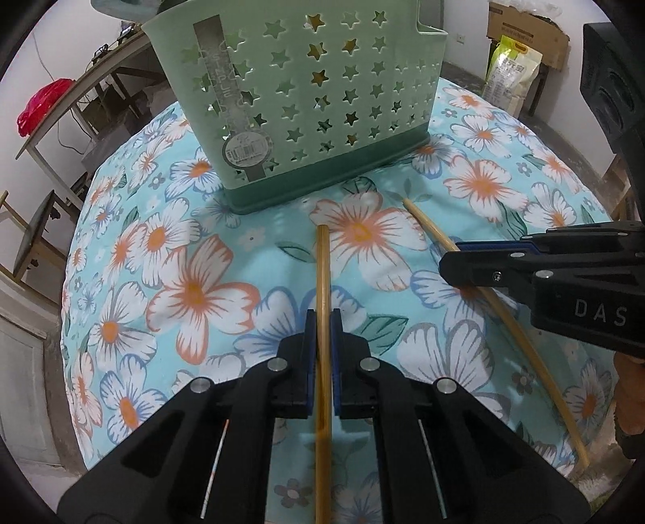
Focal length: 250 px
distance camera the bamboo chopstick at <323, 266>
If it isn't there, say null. 13.3 cm
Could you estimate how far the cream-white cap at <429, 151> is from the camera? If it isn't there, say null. null
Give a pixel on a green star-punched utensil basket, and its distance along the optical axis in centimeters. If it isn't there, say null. <306, 101>, 11.5 cm
